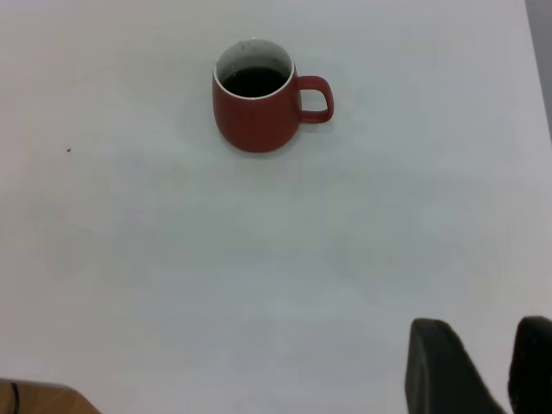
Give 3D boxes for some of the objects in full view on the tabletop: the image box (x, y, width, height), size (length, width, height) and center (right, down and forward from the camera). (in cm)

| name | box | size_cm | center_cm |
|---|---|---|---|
| red mug | [212, 39, 122, 114] | [11.8, 8.4, 8.8] | [-0.4, -10.6, 55.9] |

